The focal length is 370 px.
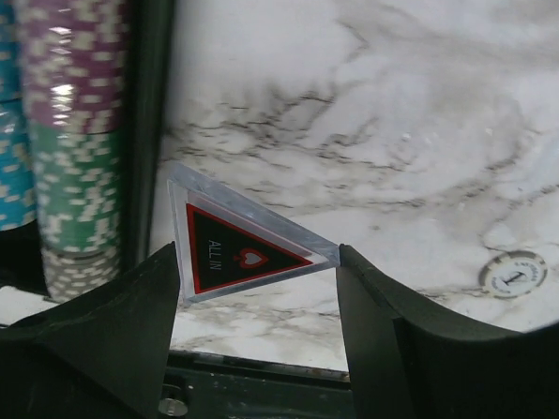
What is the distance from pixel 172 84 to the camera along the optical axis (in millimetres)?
182

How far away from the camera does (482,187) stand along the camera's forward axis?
205 mm

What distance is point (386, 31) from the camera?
6.47 inches

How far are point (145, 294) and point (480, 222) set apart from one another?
19.7 centimetres

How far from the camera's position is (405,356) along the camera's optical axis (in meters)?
0.070

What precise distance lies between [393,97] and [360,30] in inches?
1.41

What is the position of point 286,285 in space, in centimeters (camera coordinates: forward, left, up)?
(25.5, -0.5, -5.3)

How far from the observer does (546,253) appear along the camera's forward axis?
0.752 ft

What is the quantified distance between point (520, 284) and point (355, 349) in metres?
0.186

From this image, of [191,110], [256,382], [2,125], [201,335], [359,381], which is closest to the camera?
[359,381]

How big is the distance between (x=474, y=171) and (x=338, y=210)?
7.7 cm

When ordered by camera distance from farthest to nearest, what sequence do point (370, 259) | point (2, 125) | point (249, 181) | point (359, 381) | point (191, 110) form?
point (370, 259), point (249, 181), point (191, 110), point (2, 125), point (359, 381)

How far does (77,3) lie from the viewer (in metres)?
0.122

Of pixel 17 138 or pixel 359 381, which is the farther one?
pixel 17 138

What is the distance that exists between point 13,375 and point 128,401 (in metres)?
0.044

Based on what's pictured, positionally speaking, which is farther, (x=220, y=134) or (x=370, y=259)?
(x=370, y=259)

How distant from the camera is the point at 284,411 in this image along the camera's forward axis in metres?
0.350

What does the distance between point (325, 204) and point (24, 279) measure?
183mm

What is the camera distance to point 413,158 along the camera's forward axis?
0.651 feet

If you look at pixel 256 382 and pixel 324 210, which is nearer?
pixel 324 210

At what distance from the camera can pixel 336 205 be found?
0.713 feet

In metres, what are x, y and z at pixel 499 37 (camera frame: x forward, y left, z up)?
(0.163, -0.098, 0.077)

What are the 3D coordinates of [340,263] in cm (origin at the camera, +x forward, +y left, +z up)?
(13.4, -2.2, -2.0)
